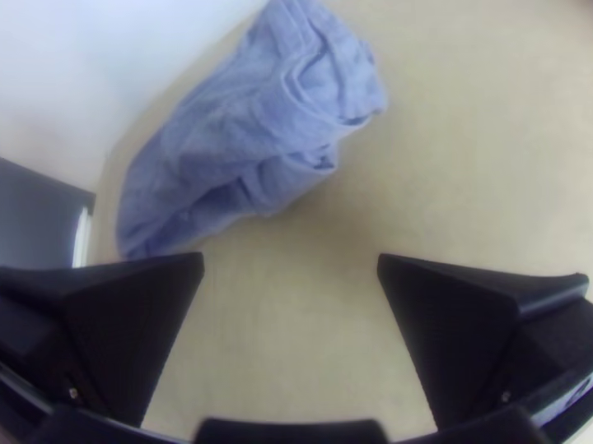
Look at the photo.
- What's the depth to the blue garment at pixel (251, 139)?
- Roughly 17.1cm
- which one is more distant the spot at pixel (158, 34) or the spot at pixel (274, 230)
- The spot at pixel (158, 34)
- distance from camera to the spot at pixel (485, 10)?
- Roughly 11.1cm
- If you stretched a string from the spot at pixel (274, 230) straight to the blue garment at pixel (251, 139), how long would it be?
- Roughly 6.1cm
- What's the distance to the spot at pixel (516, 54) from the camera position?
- Roughly 9.9cm
